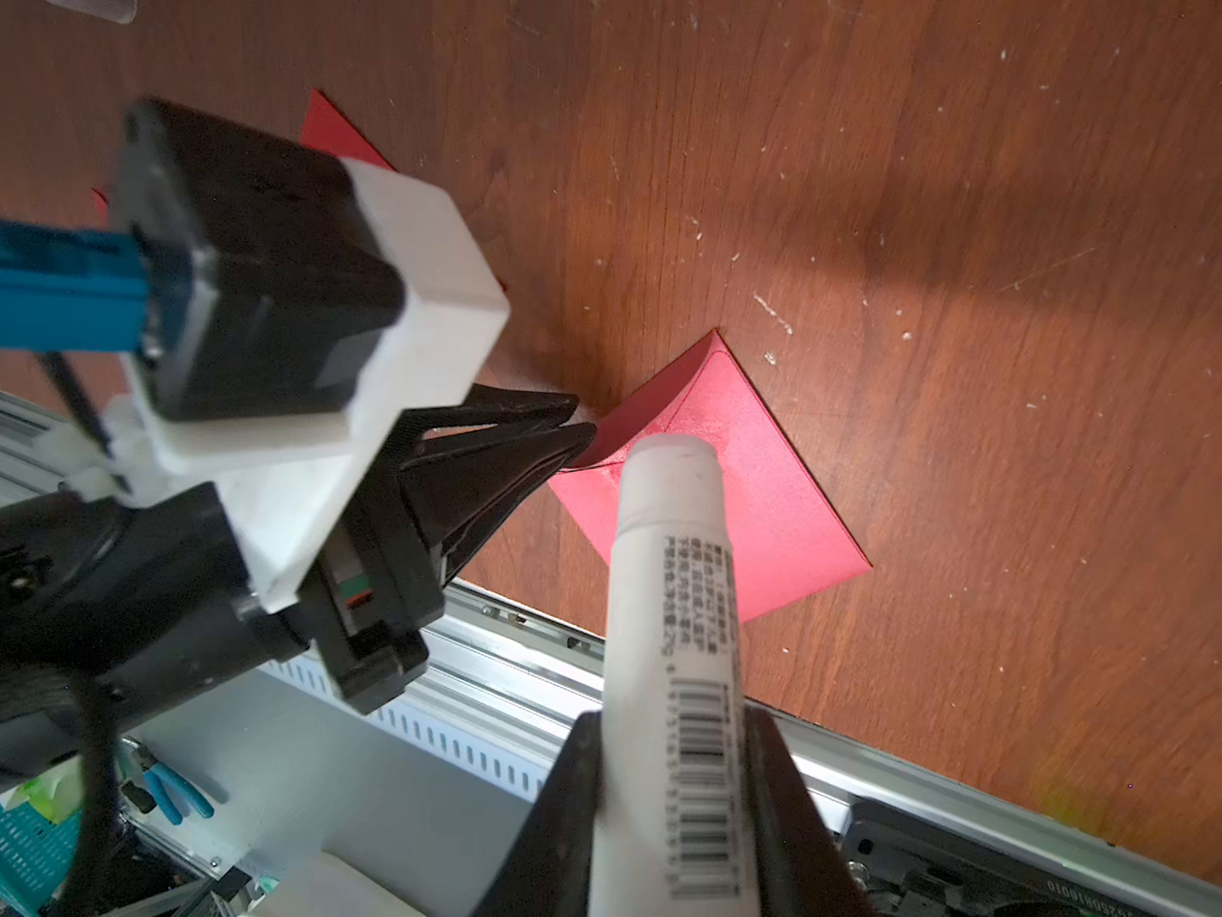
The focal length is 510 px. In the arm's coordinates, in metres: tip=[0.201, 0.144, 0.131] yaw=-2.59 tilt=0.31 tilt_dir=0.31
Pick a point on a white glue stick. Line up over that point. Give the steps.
White glue stick: at (671, 826)
Where the gripper would land: (774, 468)
Error right in the image ≈ 0.005 m (as if seen from straight overhead; perspective puts the point's pixel left of the landing spot)
Error up in the image ≈ 0.011 m (as if seen from straight overhead; perspective puts the point's pixel below the landing spot)
Image right, in the arm's axes = (cos(yaw), sin(yaw)) = (cos(-2.59), sin(-2.59)) = (-0.852, -0.524)
Image up, in the arm's axes = (-sin(yaw), cos(yaw)) = (0.524, -0.852)
Move = error right * image right + error up * image up = 0.005 * (-0.852, -0.524) + 0.011 * (0.524, -0.852) = (0.002, -0.012) m
New position = tip + move = (0.201, 0.144) + (0.002, -0.012) = (0.203, 0.132) m
Distance to move = sqrt(0.002^2 + (-0.012)^2) = 0.012 m
Lined up already (within 0.02 m)? 0.012 < 0.02, so yes
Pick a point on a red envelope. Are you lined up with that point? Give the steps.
Red envelope: at (793, 545)
Where the gripper would land: (774, 468)
Error right in the image ≈ 0.010 m
Error up in the image ≈ -0.031 m
Image right, in the arm's axes = (cos(yaw), sin(yaw)) = (cos(-2.59), sin(-2.59)) = (-0.852, -0.524)
Image up, in the arm's axes = (-sin(yaw), cos(yaw)) = (0.524, -0.852)
Move = error right * image right + error up * image up = 0.010 * (-0.852, -0.524) + (-0.031) * (0.524, -0.852) = (-0.025, 0.021) m
New position = tip + move = (0.201, 0.144) + (-0.025, 0.021) = (0.176, 0.165) m
Distance to move = sqrt((-0.025)^2 + 0.021^2) = 0.033 m
Lined up (within 0.02 m)? 0.033 >= 0.02, so no
